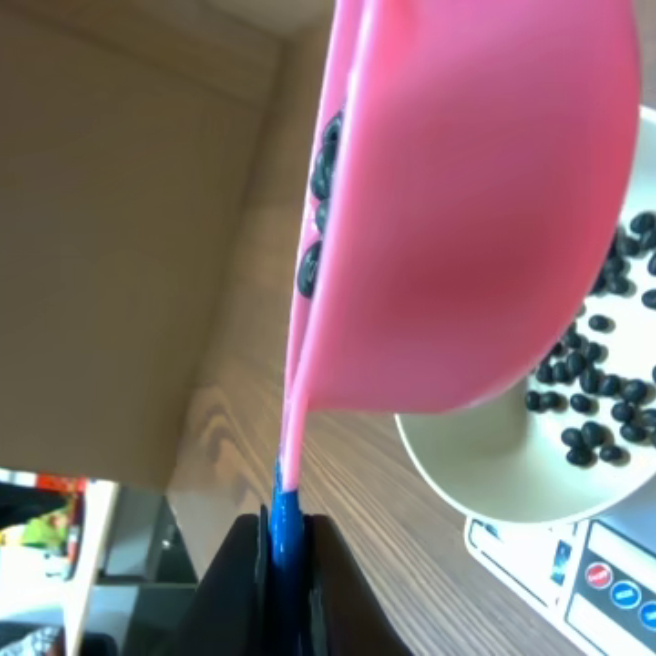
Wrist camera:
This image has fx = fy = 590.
> I want to know how far the small white square digital scale @ (655, 580) is from the camera. (in cm) A rough figure will do.
~24 centimeters
> Determine the left-right offset of the small white square digital scale @ (655, 580) from the fingertips. (in cm) A rough figure will do.
Right: 15 centimeters
> Give the two-axis move, ignoring depth, that centers the gripper on the pink scoop @ (485, 90). (in cm) A rough figure will do.
Right: 2 centimeters; up: 7 centimeters
> Relative to my fingertips, how far to the side is the round plain white bowl @ (485, 449), in cm? A rough figure will do.
Right: 9 centimeters
> For the small white square digital scale @ (655, 580), give the up-or-down offset from the gripper's boresight in the wrist image. (in cm) A rough figure will do.
Down: 13 centimeters
> Suppose you drive the end effector forward by 39 centimeters. Would you still come up short of the round plain white bowl @ (485, 449)? Return a boolean.
False
